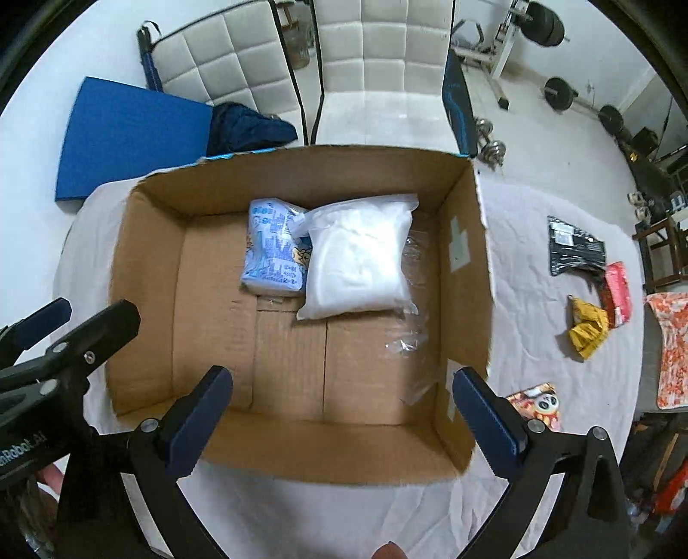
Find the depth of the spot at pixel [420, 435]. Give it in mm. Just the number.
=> 223
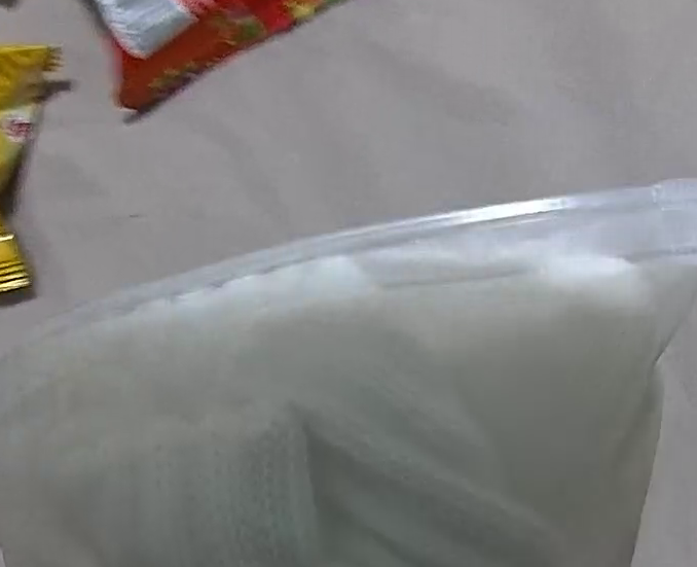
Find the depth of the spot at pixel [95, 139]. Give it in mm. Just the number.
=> 160
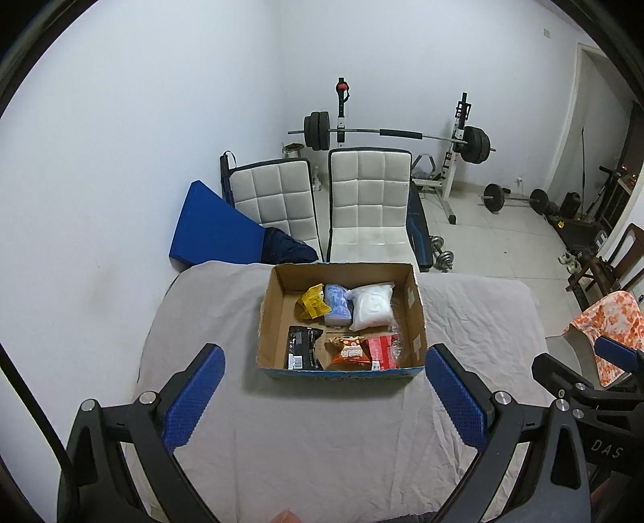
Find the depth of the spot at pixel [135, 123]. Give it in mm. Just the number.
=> 432
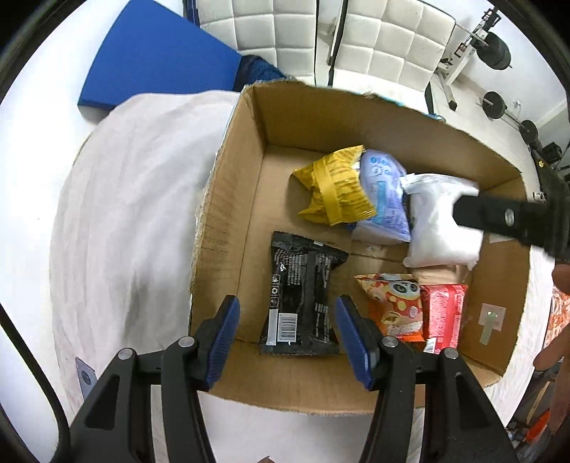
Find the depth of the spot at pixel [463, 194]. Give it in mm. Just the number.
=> 180
